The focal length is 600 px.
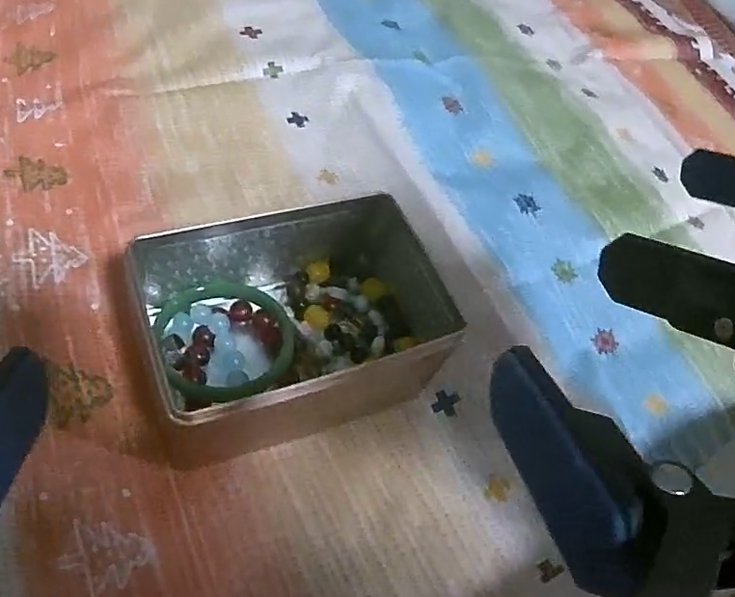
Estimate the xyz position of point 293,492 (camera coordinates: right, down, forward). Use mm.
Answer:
(-32, 94, 274)

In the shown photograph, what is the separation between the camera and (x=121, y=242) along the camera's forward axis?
319 mm

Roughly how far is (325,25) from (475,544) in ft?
1.432

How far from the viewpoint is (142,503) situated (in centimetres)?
24.8

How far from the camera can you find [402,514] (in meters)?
0.280

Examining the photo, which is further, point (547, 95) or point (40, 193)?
point (547, 95)

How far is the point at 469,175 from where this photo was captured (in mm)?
437

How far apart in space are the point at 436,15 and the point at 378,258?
353 millimetres

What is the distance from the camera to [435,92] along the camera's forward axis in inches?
18.88

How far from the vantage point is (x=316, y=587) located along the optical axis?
0.812 ft

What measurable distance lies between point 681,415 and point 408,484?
208 mm

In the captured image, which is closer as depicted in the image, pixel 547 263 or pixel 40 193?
pixel 40 193

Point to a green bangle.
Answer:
(226, 337)

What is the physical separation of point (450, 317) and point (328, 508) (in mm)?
108

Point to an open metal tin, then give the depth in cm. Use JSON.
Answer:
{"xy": [402, 379], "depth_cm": 28.3}

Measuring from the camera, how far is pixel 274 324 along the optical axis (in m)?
0.314

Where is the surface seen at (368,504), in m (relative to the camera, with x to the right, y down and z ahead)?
(0.003, 0.101, 0.279)

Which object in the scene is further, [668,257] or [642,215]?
[642,215]

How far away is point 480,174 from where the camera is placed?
1.445ft
